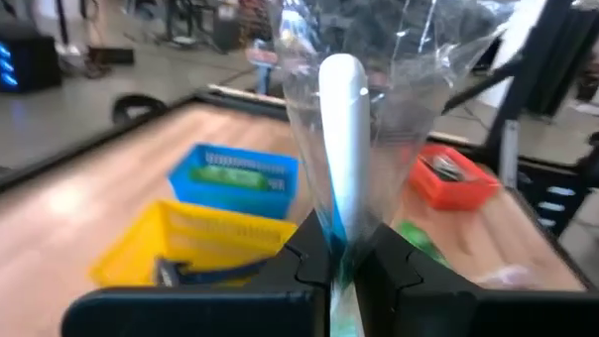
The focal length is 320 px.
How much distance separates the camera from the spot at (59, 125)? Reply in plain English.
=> It's 256 cm away.
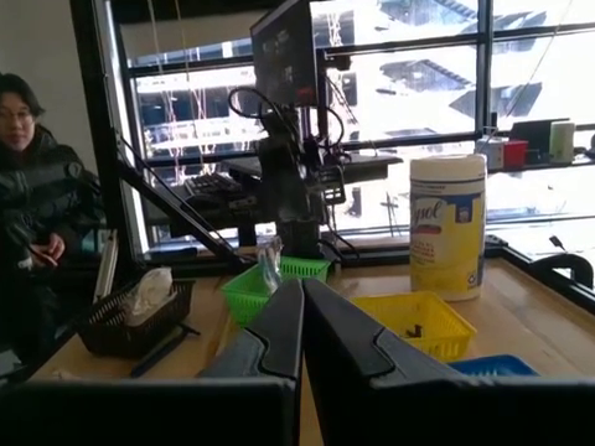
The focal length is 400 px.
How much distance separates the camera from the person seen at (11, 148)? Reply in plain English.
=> It's 131 cm away.
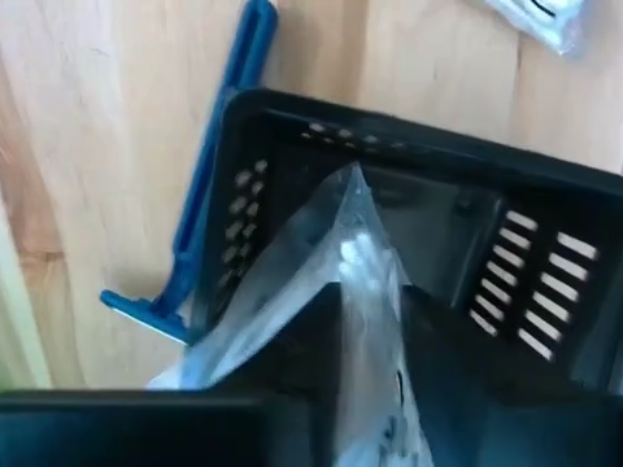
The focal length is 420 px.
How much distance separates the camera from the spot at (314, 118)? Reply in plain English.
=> It's 10 cm away.
